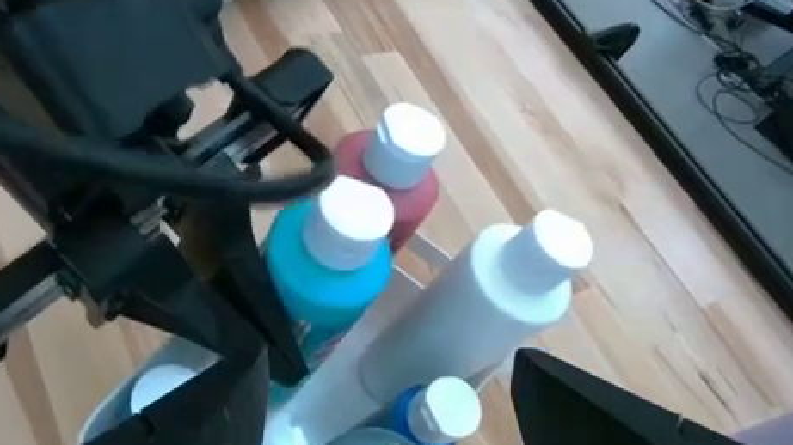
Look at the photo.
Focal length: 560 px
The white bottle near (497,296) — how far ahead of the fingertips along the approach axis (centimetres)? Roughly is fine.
11 centimetres.
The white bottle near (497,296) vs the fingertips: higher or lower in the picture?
The white bottle near (497,296) is higher in the picture.
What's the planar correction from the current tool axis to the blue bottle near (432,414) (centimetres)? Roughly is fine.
3 centimetres right, 8 centimetres down.
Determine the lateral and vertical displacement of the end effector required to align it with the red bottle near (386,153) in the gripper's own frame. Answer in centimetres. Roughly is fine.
1 centimetre right, 2 centimetres up.
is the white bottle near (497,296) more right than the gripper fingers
Yep.
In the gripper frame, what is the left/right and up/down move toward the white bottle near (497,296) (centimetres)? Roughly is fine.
5 centimetres right, 3 centimetres down.
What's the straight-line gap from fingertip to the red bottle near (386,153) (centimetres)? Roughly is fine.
13 centimetres.
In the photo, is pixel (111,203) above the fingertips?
Yep.
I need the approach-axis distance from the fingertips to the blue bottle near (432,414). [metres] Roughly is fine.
0.10 metres.
